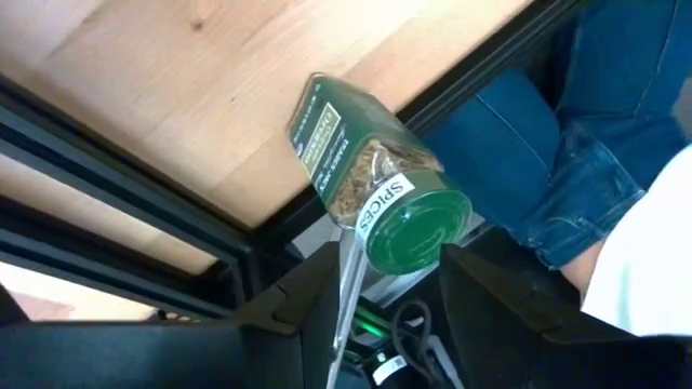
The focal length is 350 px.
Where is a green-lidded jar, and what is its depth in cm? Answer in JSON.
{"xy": [390, 196], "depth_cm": 12.4}
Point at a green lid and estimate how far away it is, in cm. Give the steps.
Pixel: (422, 223)
Edges: (393, 274), (445, 177)
Size in pixels = sqrt((445 - 393)^2 + (274 - 177)^2) = 110 px
Actual size ≈ 4.3 cm
Distance = focal length * actual size / size in pixels = 350 * 4.3 / 110 = 13.7 cm
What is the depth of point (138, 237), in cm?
21.4
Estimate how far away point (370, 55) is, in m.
0.199
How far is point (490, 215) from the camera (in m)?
0.707
